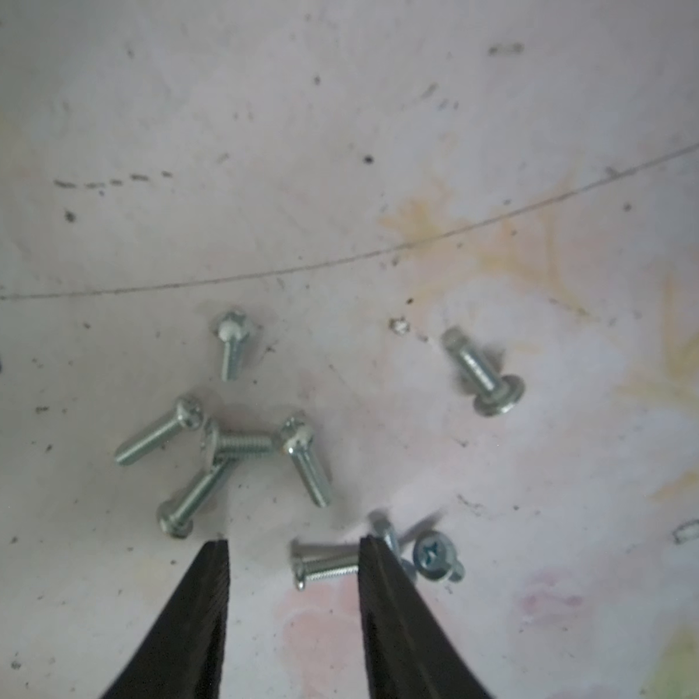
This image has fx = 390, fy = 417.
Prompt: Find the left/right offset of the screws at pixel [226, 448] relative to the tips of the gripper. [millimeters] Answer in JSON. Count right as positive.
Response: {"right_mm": -16}

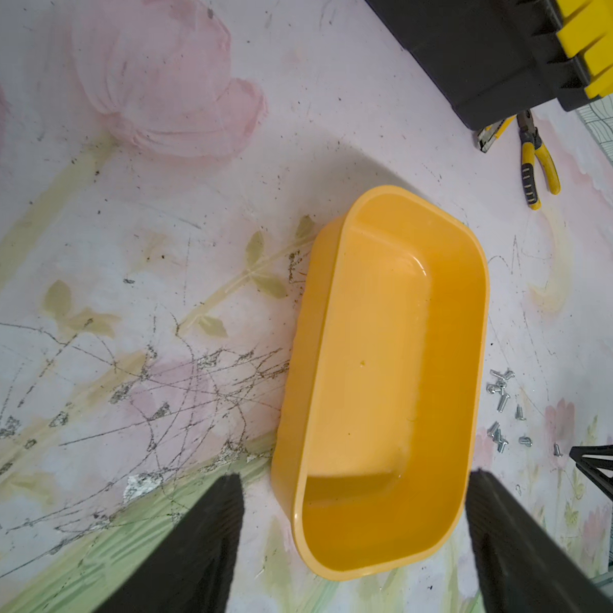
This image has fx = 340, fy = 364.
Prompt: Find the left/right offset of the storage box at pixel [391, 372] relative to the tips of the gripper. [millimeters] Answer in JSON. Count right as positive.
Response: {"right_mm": 33}

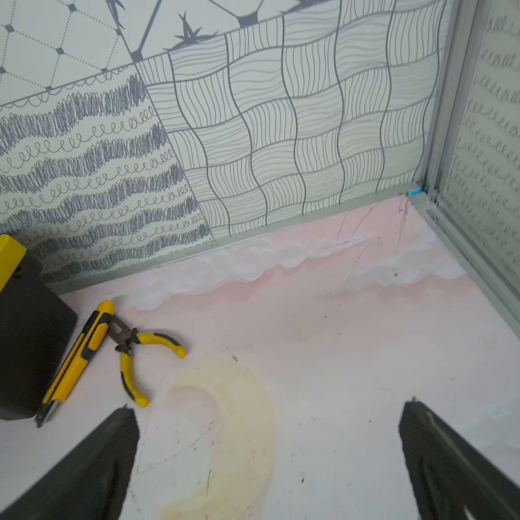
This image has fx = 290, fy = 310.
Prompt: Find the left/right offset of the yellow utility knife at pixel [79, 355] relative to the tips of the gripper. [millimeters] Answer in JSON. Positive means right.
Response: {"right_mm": -255}

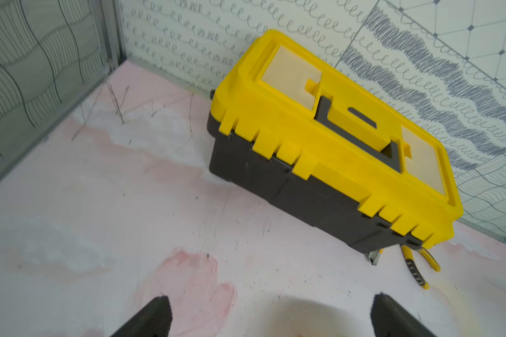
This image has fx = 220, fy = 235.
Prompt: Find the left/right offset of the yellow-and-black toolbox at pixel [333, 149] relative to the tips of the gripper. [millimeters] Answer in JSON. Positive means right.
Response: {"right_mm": 69}

